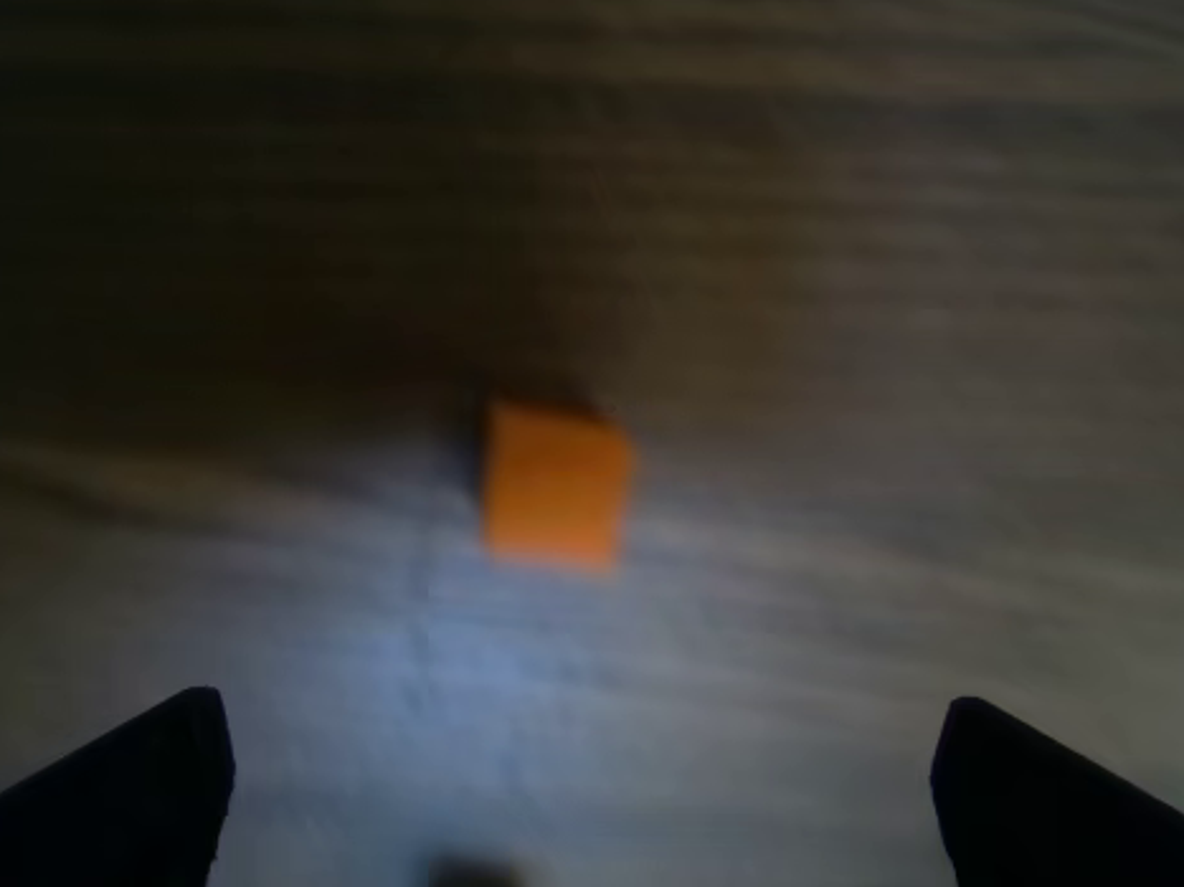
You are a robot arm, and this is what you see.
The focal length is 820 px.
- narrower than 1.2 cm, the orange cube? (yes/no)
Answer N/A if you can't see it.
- No
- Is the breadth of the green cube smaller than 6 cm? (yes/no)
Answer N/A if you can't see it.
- N/A
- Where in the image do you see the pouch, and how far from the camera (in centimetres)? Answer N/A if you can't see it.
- N/A
